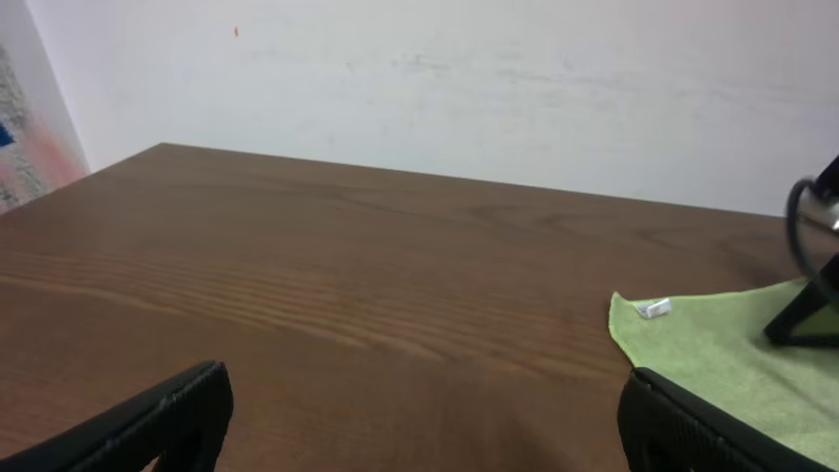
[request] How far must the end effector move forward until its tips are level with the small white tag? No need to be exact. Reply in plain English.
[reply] Close to 25 cm.
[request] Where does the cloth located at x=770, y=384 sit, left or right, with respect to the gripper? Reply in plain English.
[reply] Right for the cloth located at x=770, y=384.
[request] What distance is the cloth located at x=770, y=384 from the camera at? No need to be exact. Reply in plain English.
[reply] Around 31 cm.
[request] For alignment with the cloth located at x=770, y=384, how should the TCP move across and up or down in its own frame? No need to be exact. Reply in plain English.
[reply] The gripper should go 26 cm to the right and 16 cm down.
